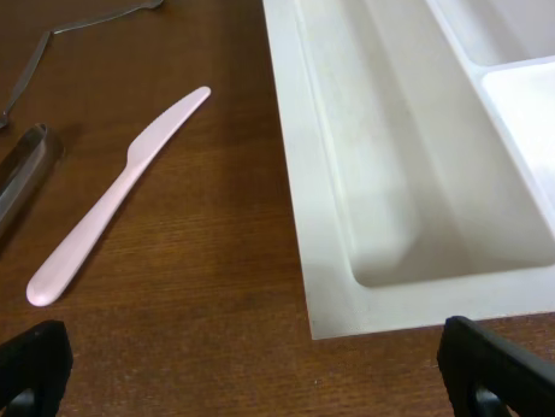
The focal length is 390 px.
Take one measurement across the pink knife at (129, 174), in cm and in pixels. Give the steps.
Physical size ≈ 16.4 cm
Edge pixels: (33, 304), (188, 95)
Apparent size = √((188 - 33)² + (304 - 95)²) = 260 px
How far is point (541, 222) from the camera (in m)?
0.15
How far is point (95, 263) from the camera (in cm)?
22.2
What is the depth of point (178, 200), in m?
0.23
